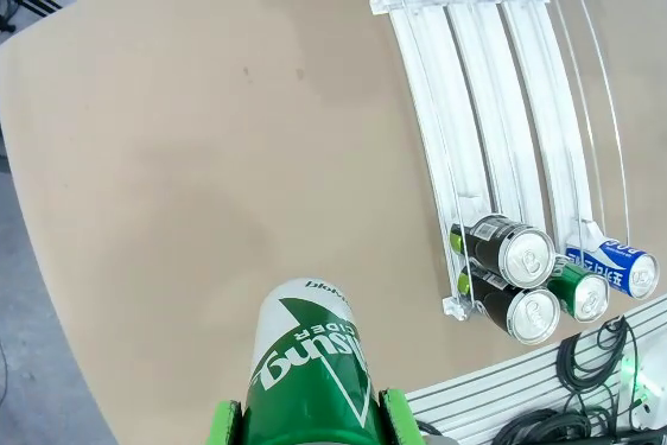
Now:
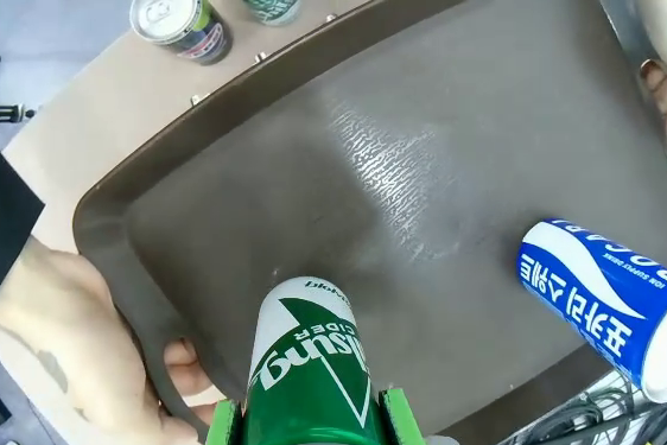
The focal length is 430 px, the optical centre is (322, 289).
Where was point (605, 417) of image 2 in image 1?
[592, 433]
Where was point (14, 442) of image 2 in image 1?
out of view
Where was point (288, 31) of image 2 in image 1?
out of view
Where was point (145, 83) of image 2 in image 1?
out of view
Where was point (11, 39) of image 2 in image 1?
out of view
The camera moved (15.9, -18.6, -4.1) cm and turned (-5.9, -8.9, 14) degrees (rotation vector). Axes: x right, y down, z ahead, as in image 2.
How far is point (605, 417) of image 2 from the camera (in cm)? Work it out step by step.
Match in image 1: (592, 433)
Lens distortion: too large to triangulate
Estimated depth ≈ 72.3 cm
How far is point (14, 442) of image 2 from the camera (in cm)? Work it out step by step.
Match in image 1: out of view, so can't triangulate
Estimated depth ≈ 172.7 cm
